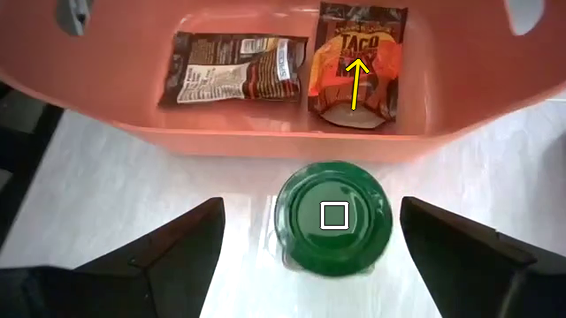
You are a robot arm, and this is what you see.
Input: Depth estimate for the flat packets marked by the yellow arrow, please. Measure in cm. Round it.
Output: 24
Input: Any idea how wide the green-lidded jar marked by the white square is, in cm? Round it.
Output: 4
